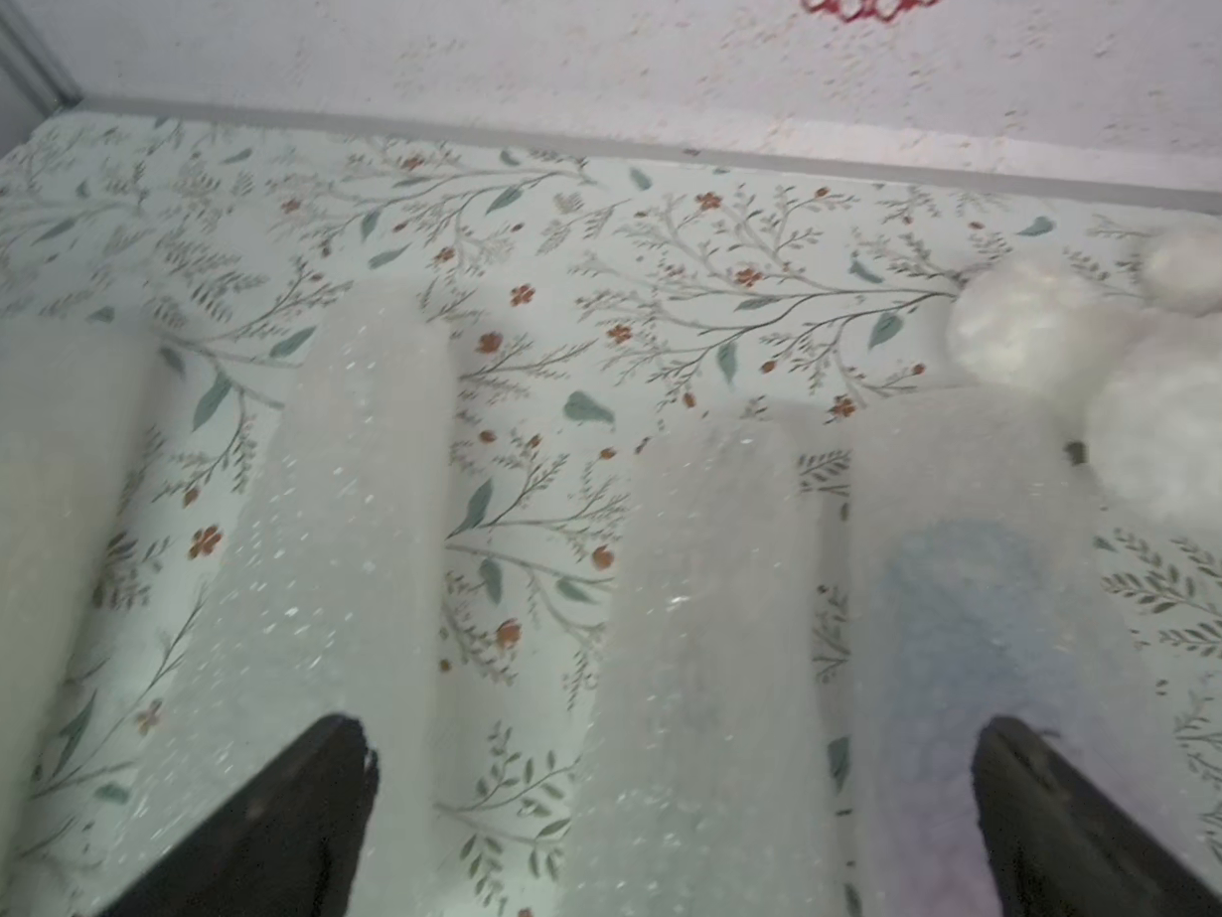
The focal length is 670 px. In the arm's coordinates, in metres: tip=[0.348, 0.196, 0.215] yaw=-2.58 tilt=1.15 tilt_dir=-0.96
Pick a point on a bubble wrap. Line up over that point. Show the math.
Bubble wrap: pixel (701, 898)
Spot straight below the gripper: (718, 861)
Error right in the image ≈ -0.005 m
Error up in the image ≈ -0.008 m
Image right, in the arm's axes = (cos(yaw), sin(yaw)) = (cos(-2.58), sin(-2.58)) = (-0.846, -0.533)
Image up, in the arm's axes = (-sin(yaw), cos(yaw)) = (0.533, -0.846)
Move = error right · image right + error up · image up = -0.005 · (-0.846, -0.533) + (-0.008) · (0.533, -0.846) = (0.000, 0.009) m
Target = tip + move = (0.348, 0.196) + (0.000, 0.009) = (0.348, 0.205) m
Distance to move = √(0.000² + 0.009²) = 0.009 m
Lined up before moving (within 0.02 m)? 0.009 < 0.02, so yes
